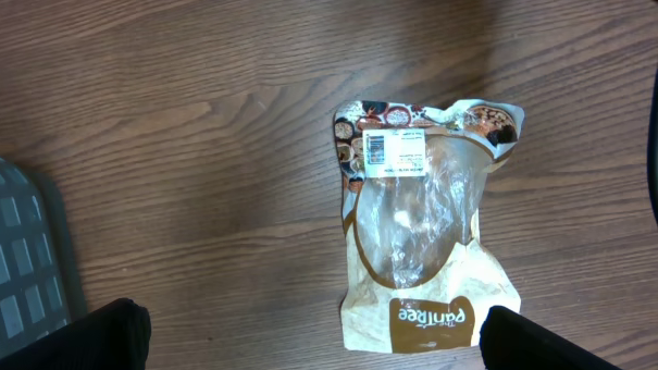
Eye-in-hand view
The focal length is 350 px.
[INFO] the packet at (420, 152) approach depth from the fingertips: 19.4 cm
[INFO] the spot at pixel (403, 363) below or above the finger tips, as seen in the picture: below
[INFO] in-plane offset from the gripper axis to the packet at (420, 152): 8.7 cm right / 2.0 cm down
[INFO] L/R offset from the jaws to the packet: 8.7 cm right
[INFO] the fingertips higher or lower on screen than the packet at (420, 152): lower
